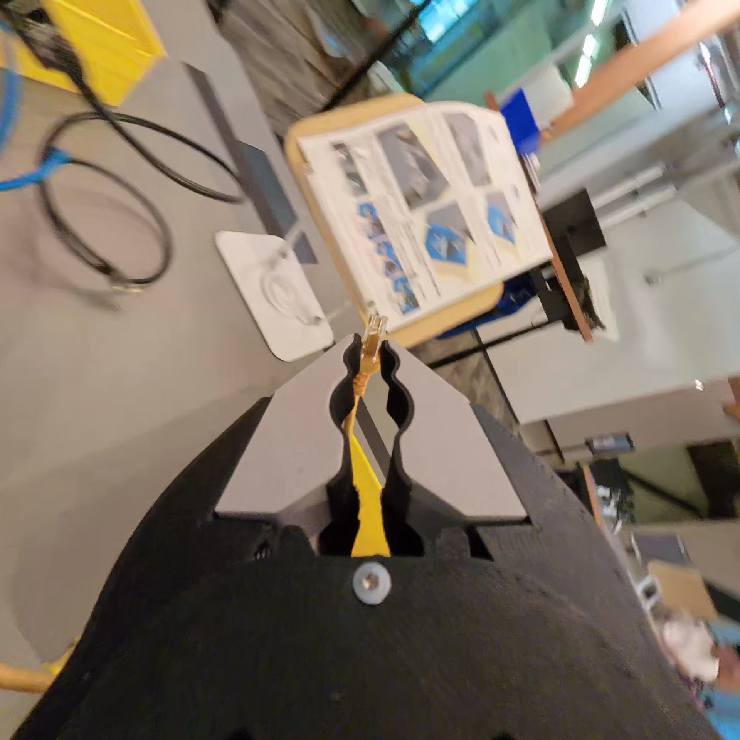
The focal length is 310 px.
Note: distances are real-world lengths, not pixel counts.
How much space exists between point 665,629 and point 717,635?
3.491 ft

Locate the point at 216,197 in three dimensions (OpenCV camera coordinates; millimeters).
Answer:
(-244, -274, 493)

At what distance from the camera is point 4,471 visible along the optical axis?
0.774ft

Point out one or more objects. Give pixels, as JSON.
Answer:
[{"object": "orange ethernet cord", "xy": [358, 396]}, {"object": "black cord coil", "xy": [108, 208]}]

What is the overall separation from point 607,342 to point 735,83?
2514mm

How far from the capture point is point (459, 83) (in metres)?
4.409

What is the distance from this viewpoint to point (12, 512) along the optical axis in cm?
23.2

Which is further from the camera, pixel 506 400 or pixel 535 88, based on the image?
pixel 506 400

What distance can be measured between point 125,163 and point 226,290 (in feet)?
0.614

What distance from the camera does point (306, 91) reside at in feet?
8.822

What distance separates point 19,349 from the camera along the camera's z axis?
264 mm

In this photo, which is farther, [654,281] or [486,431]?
[654,281]

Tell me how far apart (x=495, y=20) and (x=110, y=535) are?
20.547 ft

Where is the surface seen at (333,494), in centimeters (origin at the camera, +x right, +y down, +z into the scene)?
(-0.8, 2.8, 7.0)

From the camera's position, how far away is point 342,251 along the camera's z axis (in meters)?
0.411

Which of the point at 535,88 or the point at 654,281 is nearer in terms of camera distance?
the point at 535,88

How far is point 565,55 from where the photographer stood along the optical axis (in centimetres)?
293.0

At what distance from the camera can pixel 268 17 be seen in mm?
2569
